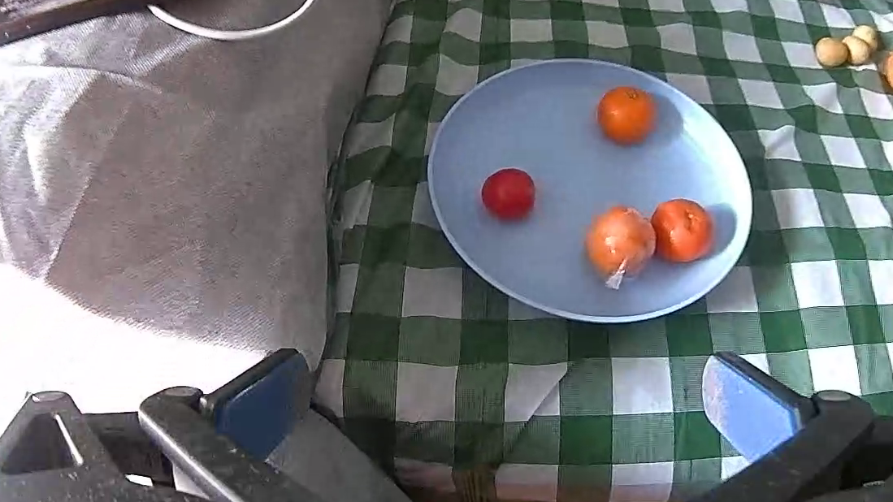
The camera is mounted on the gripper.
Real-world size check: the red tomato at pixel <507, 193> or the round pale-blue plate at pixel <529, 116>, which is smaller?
The red tomato.
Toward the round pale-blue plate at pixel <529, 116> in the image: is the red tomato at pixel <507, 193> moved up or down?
Up.
